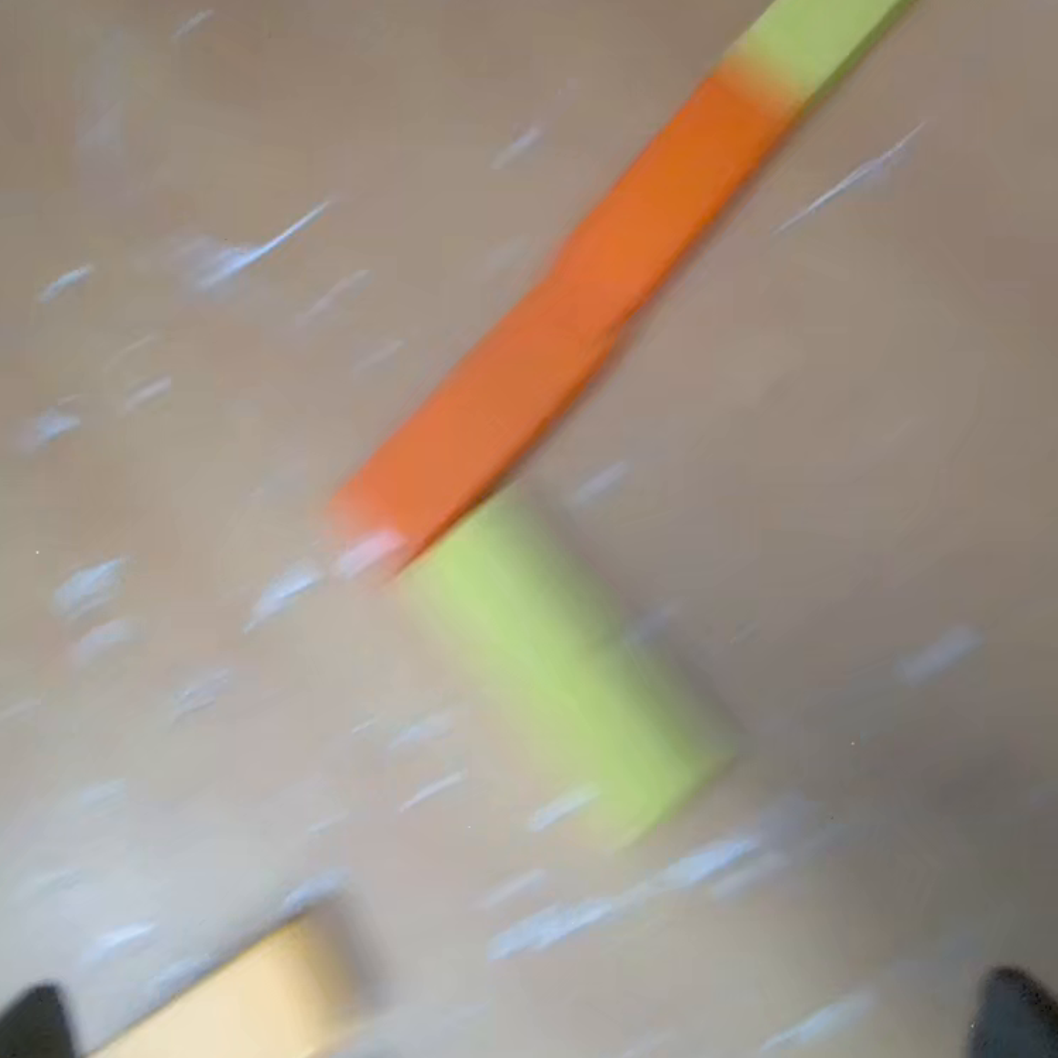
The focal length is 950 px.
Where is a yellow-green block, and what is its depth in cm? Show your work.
Position in the image: (605, 711)
Opposite edges: (447, 534), (682, 800)
Span in pixels = sqrt((682 - 447)**2 + (800 - 534)**2) = 355 px
Real span ~ 9.3 cm
Distance = focal length * real span / span in pixels = 950 * 9.3 / 355 = 24.9 cm
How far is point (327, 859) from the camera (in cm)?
25.2
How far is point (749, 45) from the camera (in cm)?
29.1
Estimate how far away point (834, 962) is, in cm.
24.2
